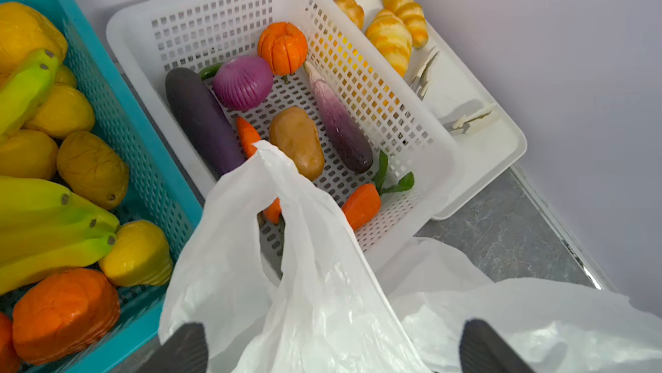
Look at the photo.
Would cropping away the left half of this picture keep the part of the blue-green basket at pixel x=131, y=99 in view?
(A) no
(B) yes
(A) no
When packing items in order from the camera's right side to its left side, would the gripper be packed before the purple onion?
(A) no
(B) yes
(B) yes
